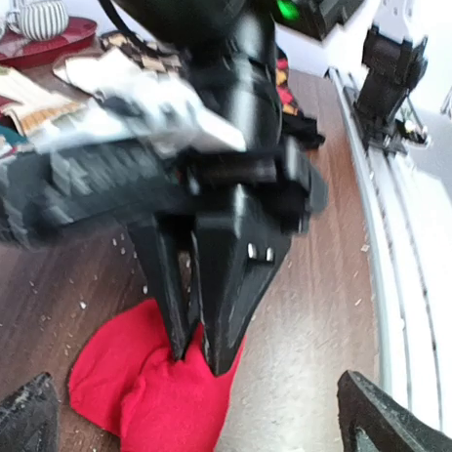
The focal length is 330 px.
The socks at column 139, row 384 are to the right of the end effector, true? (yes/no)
no

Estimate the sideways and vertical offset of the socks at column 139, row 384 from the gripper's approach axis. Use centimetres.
2.9 cm left; 4.3 cm down

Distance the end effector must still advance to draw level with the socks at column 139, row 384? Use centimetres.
3.6 cm

